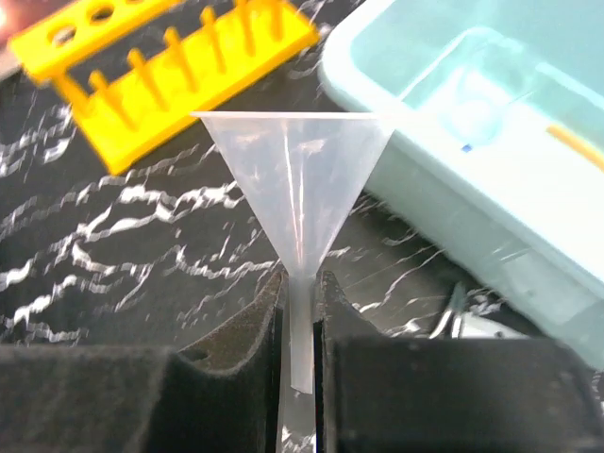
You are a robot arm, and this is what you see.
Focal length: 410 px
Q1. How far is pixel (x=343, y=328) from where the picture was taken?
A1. Approximately 86 mm.

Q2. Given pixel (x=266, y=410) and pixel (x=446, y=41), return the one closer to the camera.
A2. pixel (x=266, y=410)

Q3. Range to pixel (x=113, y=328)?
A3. I'd say 319 mm.

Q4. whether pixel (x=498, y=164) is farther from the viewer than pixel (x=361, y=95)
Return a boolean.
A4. True

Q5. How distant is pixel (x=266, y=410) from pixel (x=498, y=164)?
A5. My estimate is 350 mm.

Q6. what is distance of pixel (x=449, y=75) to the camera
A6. Roughly 365 mm from the viewpoint.

